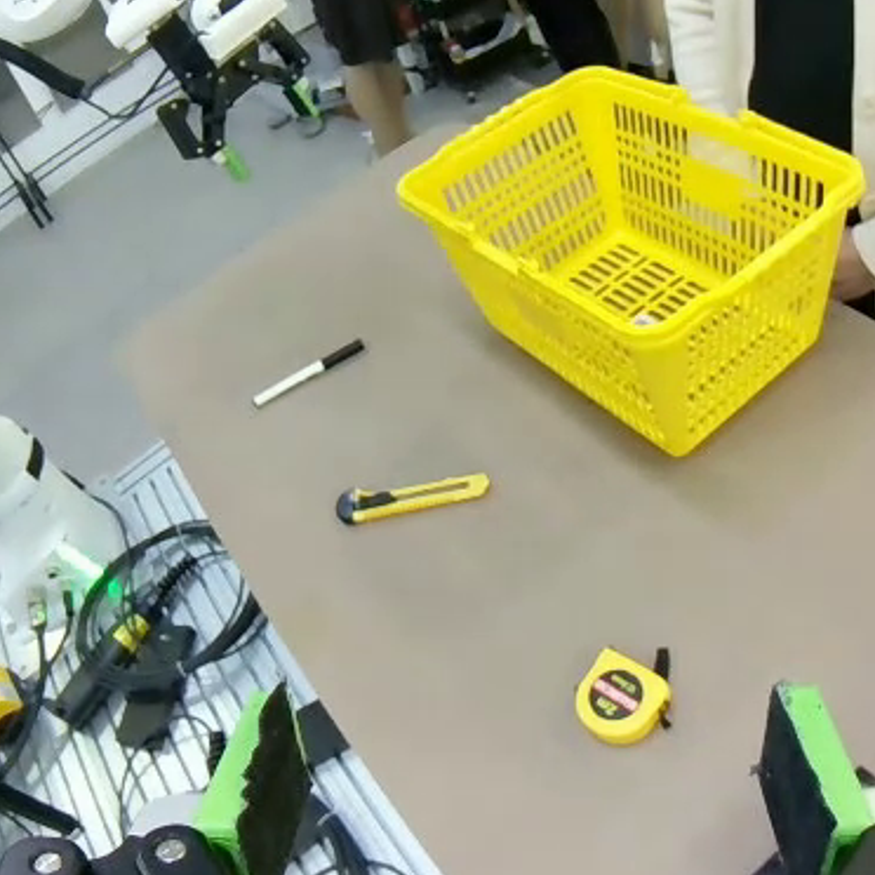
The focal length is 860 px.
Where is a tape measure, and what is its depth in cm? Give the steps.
Pixel: (624, 699)
Opposite edges: (577, 696), (671, 696)
Size in the image = 671 - 577 = 94 px
Physical size ≈ 6.6 cm
Distance from the camera = focal length × physical size / size in the image = 860 × 6.6 / 94 = 60.4 cm
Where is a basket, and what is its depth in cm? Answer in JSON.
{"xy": [640, 236], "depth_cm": 89.7}
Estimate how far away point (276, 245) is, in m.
1.115
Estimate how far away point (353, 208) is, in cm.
112.1
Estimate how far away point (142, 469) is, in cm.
110.7
